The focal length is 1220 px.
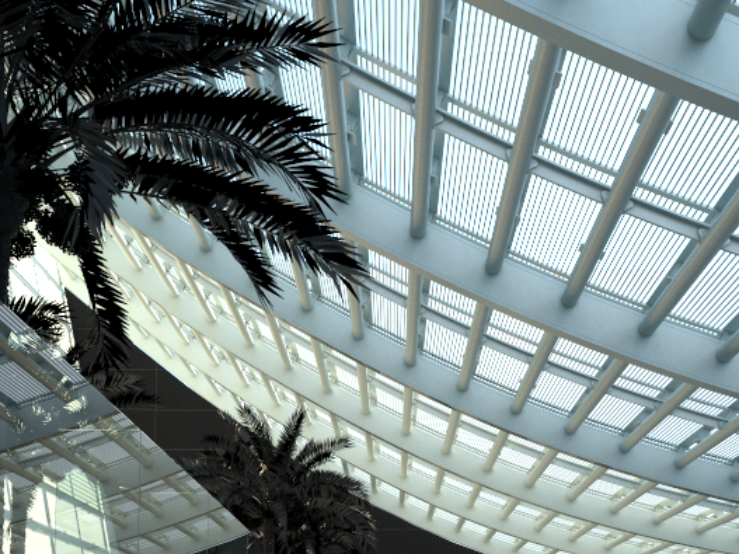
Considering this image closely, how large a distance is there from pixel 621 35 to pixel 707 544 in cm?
1906

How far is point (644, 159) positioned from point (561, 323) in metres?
4.17

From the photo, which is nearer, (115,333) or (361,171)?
(115,333)

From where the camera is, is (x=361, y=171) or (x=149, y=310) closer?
(x=361, y=171)

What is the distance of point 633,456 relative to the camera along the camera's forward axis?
19.8m

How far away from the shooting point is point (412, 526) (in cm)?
3804

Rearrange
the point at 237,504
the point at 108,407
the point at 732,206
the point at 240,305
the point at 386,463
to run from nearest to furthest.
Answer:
the point at 108,407 < the point at 732,206 < the point at 240,305 < the point at 237,504 < the point at 386,463

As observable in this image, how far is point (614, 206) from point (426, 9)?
2.67 metres

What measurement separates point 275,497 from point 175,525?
18031 millimetres

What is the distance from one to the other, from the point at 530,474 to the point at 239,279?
303 inches

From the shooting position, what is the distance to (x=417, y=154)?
1243 cm

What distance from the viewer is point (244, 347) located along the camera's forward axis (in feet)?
87.9

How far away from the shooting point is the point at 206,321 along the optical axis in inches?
1062

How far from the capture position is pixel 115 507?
703cm

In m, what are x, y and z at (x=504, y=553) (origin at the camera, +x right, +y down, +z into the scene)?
(4.15, 8.44, 37.24)

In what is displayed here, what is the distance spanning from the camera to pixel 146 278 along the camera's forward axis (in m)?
27.3

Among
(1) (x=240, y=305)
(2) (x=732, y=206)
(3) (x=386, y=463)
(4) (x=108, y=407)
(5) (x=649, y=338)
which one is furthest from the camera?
(3) (x=386, y=463)

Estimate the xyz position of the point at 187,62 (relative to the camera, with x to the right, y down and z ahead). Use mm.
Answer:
(-1028, -1178, 7591)

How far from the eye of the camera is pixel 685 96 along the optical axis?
861cm

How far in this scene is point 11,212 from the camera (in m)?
8.80

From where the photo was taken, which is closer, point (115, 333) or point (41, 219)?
point (41, 219)

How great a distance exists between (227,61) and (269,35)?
1.80 metres

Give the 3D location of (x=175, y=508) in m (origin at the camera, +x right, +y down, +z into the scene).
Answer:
(-1.42, 1.67, 8.94)
